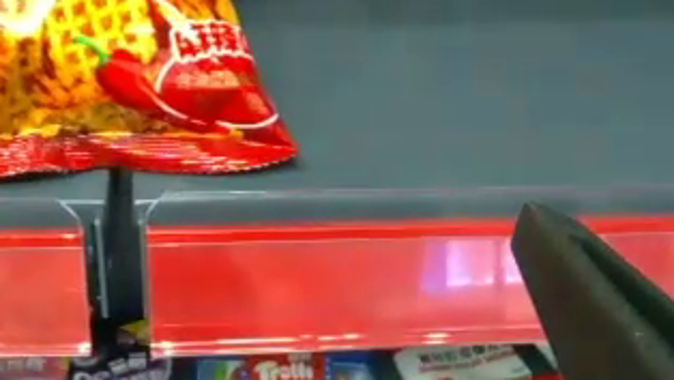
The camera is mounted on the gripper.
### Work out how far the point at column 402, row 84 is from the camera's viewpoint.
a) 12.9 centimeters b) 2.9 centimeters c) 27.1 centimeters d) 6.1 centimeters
c

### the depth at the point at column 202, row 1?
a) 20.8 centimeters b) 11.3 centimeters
a

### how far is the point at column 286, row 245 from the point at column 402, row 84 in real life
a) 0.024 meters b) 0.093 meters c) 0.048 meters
b

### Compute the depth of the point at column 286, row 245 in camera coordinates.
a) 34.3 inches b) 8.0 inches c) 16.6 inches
b

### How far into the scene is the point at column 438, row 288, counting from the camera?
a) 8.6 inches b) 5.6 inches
a

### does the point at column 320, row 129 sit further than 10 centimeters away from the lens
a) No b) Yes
b

